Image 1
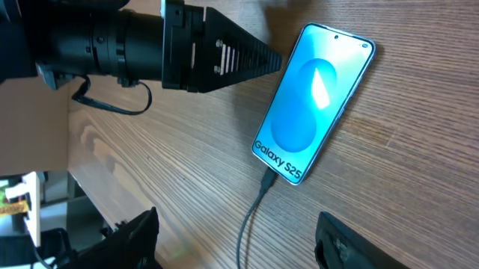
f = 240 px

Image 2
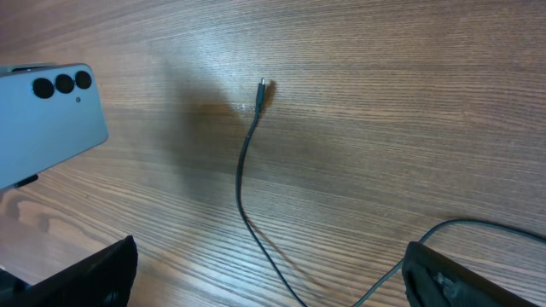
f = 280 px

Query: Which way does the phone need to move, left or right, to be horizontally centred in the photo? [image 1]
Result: left
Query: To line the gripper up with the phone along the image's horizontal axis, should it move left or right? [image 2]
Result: left
